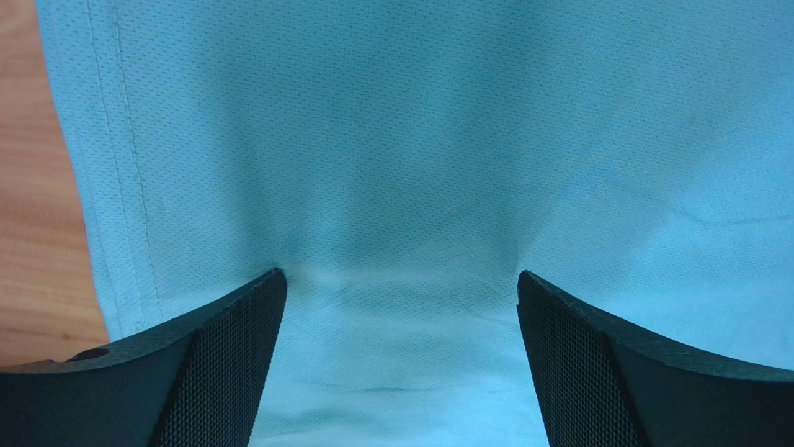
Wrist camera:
lateral move to align with the cloth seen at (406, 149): right by 2 millimetres
jaw tips to the cloth forward along the tool axis: 18 millimetres
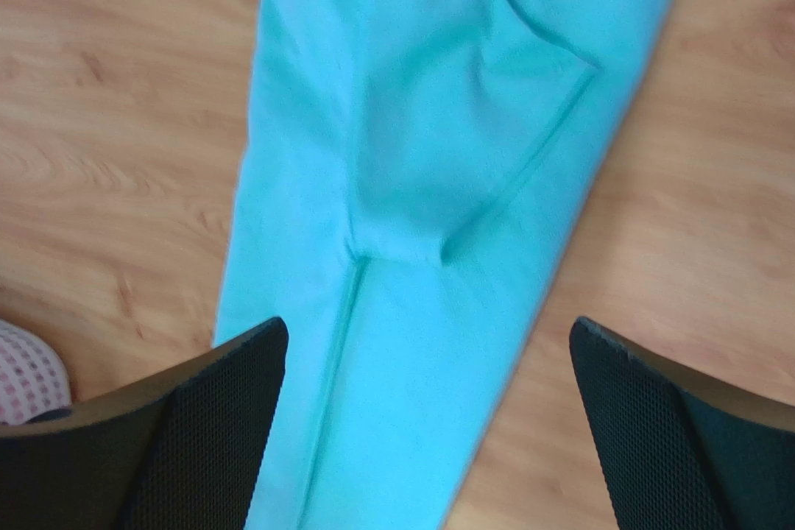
lateral move to align with the white laundry basket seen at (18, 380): left by 336 millimetres
jaw tips to the white laundry basket forward along the tool axis: 87 millimetres
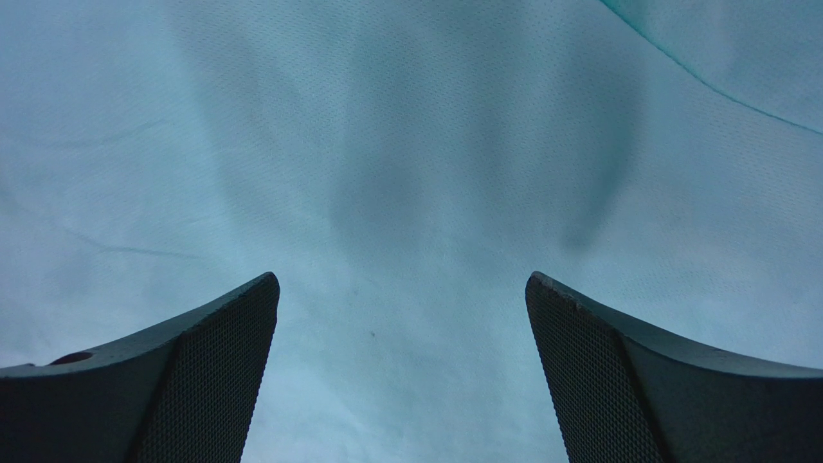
lateral move to align with the fabric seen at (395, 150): left by 4 millimetres
jaw tips to the fabric forward along the tool axis: 45 millimetres
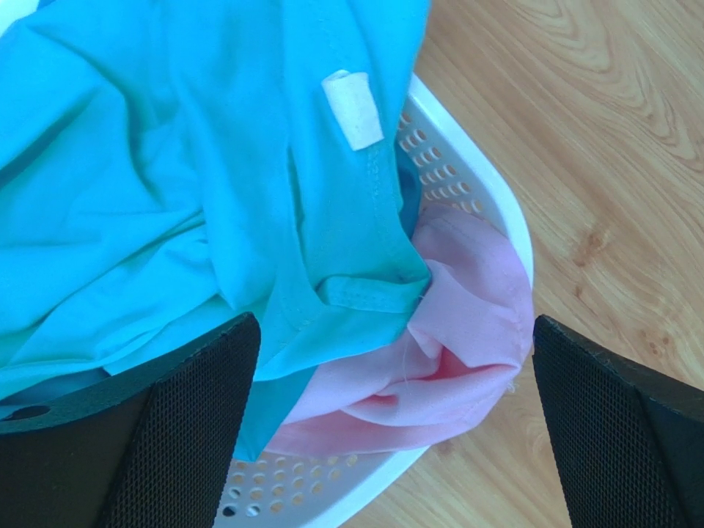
lateral move to align with the basket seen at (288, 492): left by 56 millimetres
jaw tips to the pink cloth seen at (402, 397) forward along the tool axis: 17 millimetres
